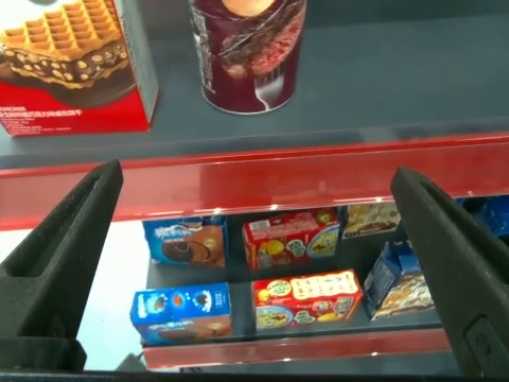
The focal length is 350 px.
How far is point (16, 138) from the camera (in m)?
0.212
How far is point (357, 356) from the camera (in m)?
0.522
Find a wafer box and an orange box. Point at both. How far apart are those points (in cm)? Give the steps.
Wafer box: pixel (53, 56), depth ≈ 17.2 cm
Orange box: pixel (298, 300), depth ≈ 45.6 cm
Gap across the image ≈ 27.5 cm
Depth gap = 45.6 - 17.2 = 28.4 cm
Distance = √(gap across the image² + depth gap²) = √(27.5² + 28.4²) = 39.5 cm
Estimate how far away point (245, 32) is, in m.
0.178
